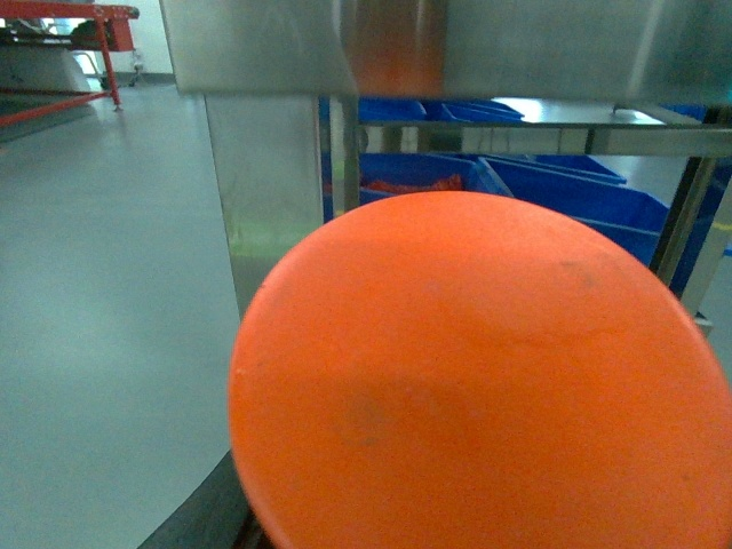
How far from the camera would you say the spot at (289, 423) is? 6.4 centimetres
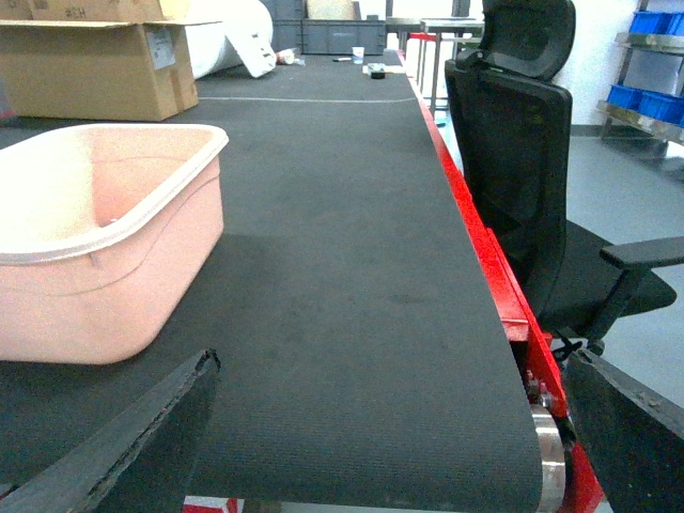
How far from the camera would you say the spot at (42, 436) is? 34.0 centimetres
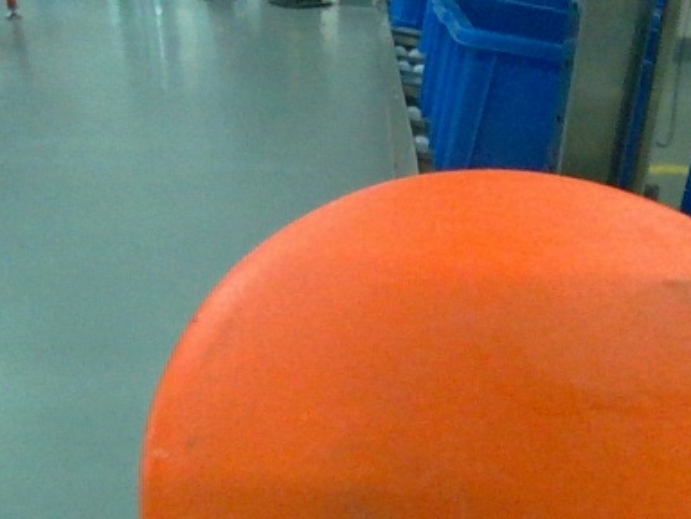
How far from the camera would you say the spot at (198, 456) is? 6.7 centimetres
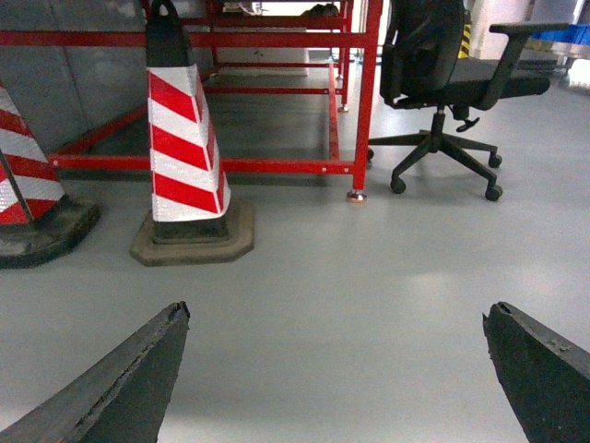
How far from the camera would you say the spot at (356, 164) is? 133.9 centimetres
